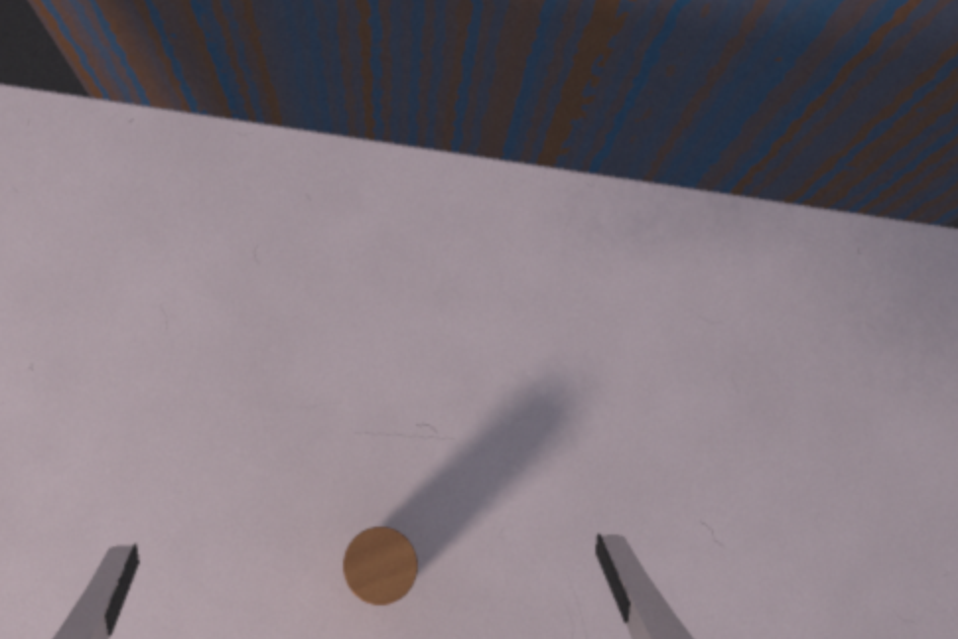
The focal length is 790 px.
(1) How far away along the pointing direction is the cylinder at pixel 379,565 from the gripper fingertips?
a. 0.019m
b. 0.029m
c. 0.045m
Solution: c
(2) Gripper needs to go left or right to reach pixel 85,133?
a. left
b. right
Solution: a
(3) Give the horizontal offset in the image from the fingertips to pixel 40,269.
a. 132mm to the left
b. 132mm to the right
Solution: a
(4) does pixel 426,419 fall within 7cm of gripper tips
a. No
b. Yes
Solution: a
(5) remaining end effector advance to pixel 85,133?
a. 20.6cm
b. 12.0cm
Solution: a
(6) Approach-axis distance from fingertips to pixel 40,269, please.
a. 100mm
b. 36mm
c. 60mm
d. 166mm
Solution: d
